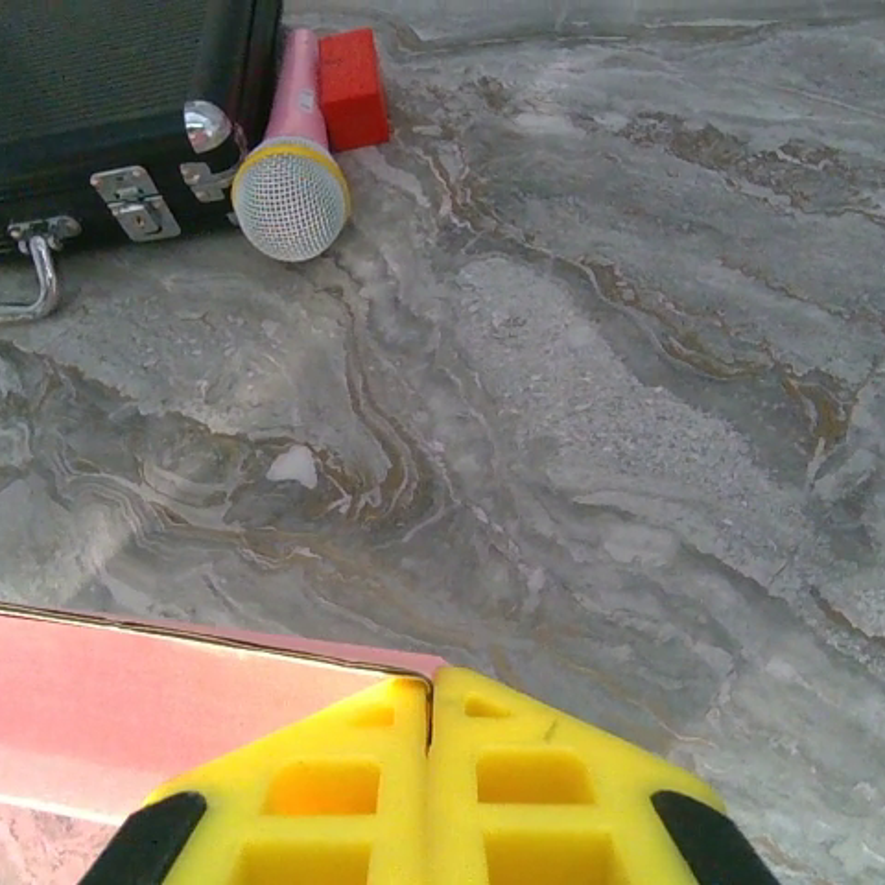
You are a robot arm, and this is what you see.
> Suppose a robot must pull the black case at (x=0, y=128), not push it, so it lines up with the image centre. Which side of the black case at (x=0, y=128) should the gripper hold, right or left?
Right
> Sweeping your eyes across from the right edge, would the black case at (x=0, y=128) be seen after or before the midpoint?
After
